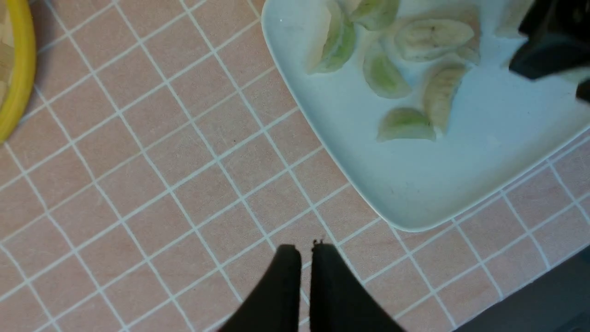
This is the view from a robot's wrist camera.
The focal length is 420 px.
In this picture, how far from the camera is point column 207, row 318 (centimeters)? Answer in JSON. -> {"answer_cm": 35.5}
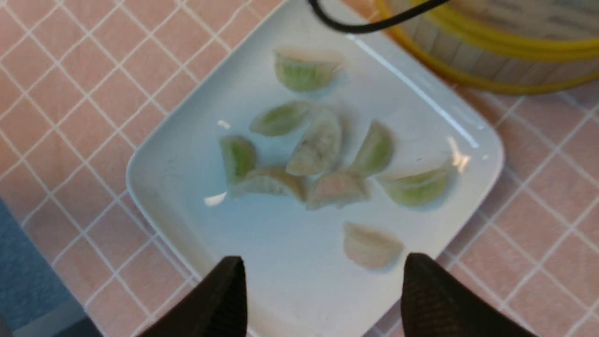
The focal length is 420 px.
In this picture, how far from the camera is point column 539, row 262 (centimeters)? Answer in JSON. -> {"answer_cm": 32.3}
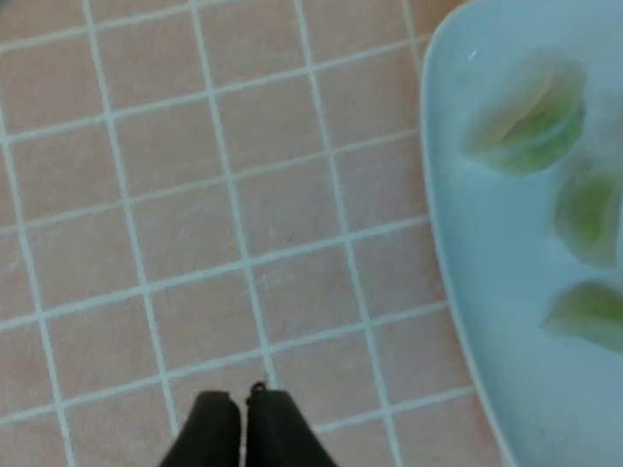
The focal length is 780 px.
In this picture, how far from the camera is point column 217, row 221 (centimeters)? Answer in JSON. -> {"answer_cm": 35.2}
